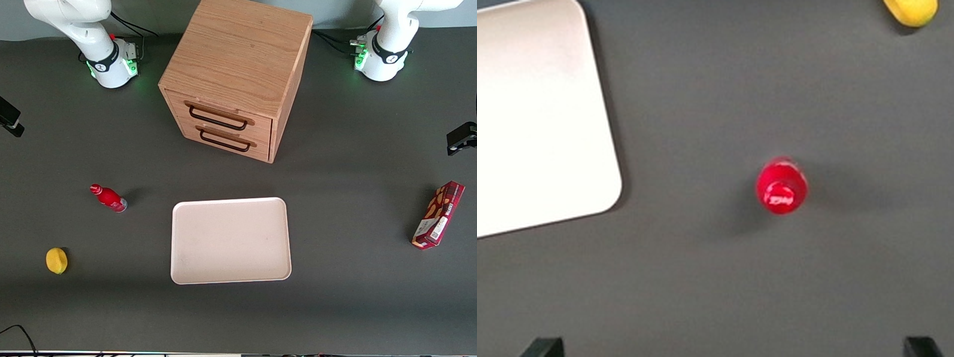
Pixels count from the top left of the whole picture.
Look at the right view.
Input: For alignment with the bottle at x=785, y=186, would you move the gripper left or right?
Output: Right, I think.
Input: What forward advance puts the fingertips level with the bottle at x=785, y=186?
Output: Approx. 0.366 meters.
